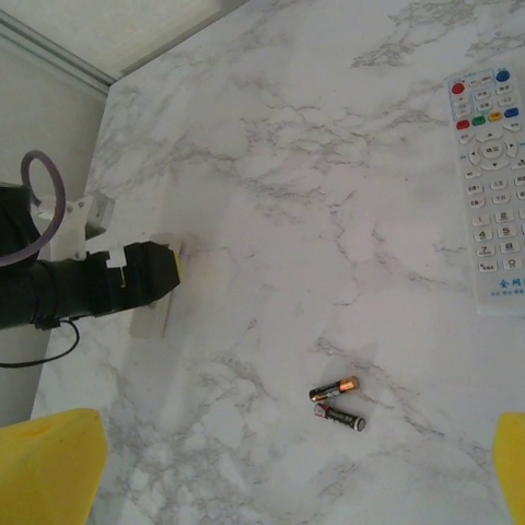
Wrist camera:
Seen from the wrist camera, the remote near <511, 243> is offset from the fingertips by 13.0 cm to the right.
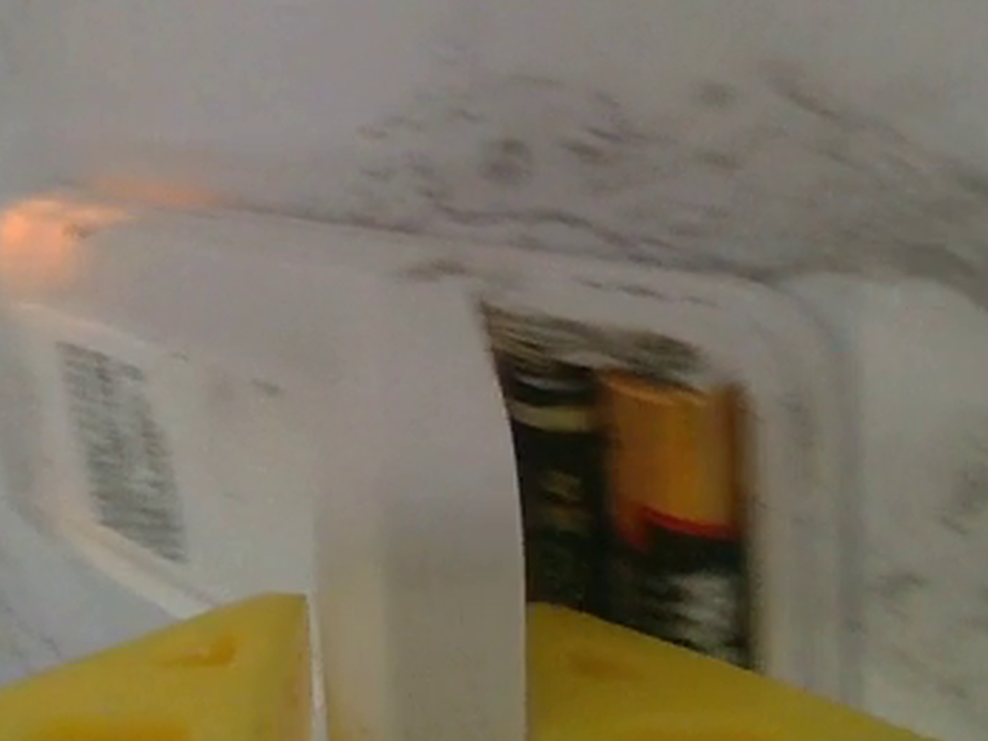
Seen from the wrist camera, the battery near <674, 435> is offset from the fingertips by 2.0 cm to the right.
